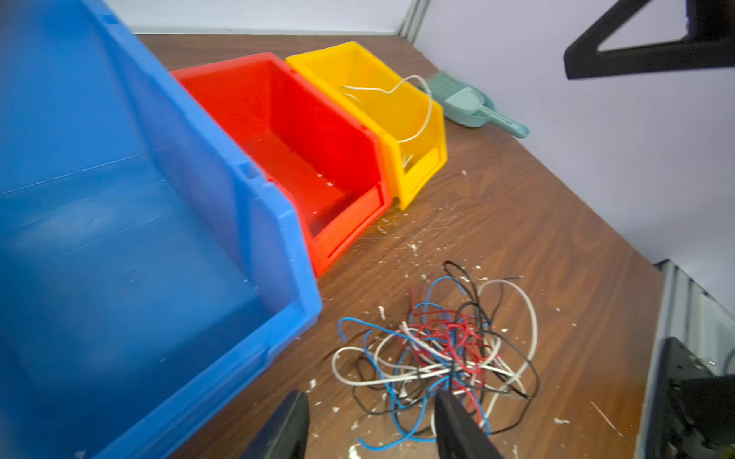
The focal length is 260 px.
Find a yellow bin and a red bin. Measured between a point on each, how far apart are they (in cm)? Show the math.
Yellow bin: pixel (335, 67), depth ≈ 32.1 cm
Red bin: pixel (315, 152), depth ≈ 29.4 cm
Gap across the image ≈ 11.0 cm
Depth gap = 32.1 - 29.4 = 2.7 cm
Straight-line distance = √(gap across the image² + depth gap²) = √(11.0² + 2.7²) = 11.3 cm
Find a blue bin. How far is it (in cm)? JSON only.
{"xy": [159, 292], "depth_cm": 19.3}
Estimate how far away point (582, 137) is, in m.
0.480
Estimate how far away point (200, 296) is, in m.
0.200
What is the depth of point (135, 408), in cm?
15.8
